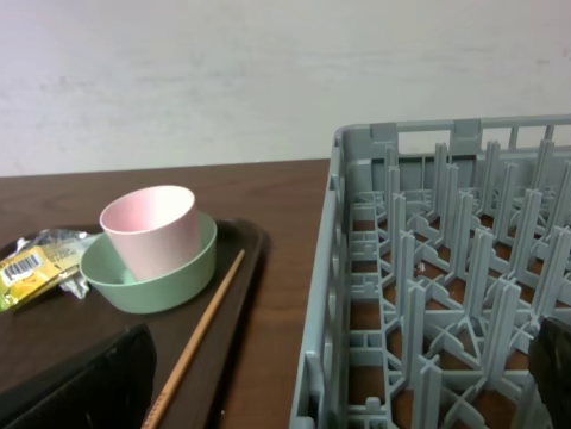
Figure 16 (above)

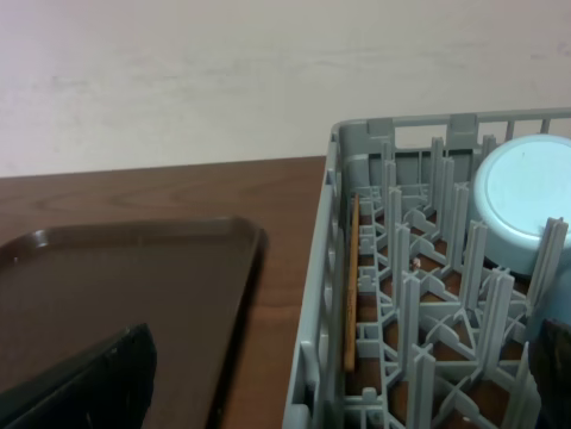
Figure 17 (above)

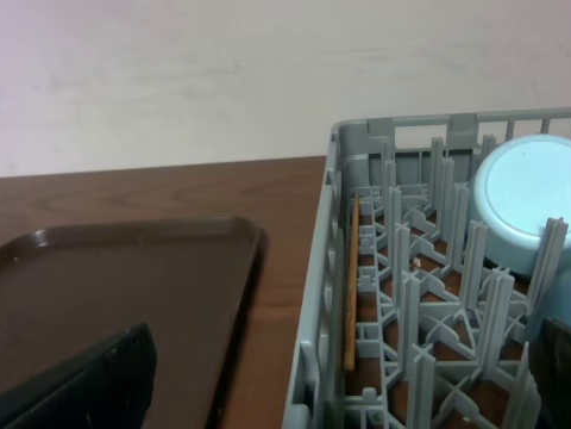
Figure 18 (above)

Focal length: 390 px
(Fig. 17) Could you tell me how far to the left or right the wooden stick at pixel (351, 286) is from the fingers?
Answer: 1 centimetre to the right
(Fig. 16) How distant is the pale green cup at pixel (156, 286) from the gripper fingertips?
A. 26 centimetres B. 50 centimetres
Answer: A
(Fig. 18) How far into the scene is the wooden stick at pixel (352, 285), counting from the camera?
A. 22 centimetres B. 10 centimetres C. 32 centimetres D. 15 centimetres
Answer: C
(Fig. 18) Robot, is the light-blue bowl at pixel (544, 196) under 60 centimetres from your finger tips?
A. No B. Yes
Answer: B
